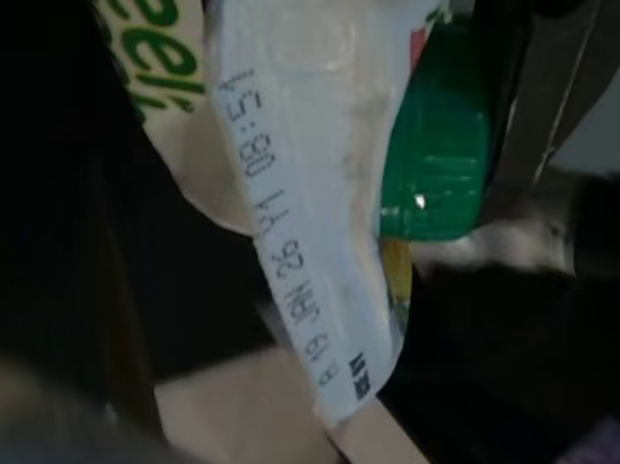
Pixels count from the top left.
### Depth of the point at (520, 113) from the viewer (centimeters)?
7.4 cm

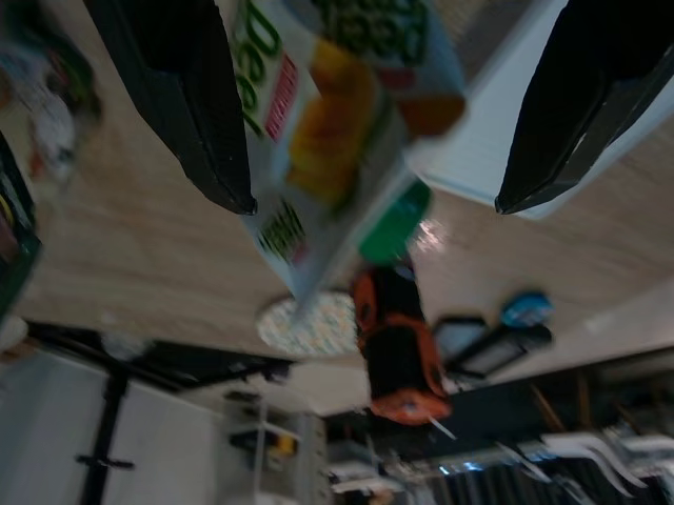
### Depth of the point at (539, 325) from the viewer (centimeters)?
61.4 cm

